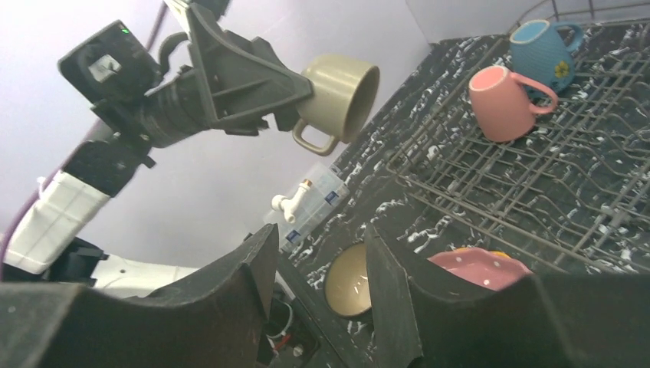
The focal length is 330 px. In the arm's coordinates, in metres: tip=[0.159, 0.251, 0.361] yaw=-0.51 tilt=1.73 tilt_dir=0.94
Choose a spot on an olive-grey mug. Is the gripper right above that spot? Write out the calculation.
Olive-grey mug: at (340, 96)
Spot straight below the gripper: below the picture
Error right in the picture ≈ 0.016 m
Error up in the picture ≈ 0.128 m
Picture right, in the arm's axes = (cos(yaw), sin(yaw)) = (cos(-0.51), sin(-0.51)) = (0.873, -0.488)
Picture up, in the arm's axes = (-sin(yaw), cos(yaw)) = (0.488, 0.873)
Move = error right × picture right + error up × picture up = 0.016 × (0.873, -0.488) + 0.128 × (0.488, 0.873) = (0.076, 0.104) m
Goal = tip + move = (0.159, 0.251) + (0.076, 0.104) = (0.235, 0.355) m
Length of the move = √(0.076² + 0.104²) = 0.129 m
Lined up (within 0.02 m)? 0.129 ≥ 0.02, so no
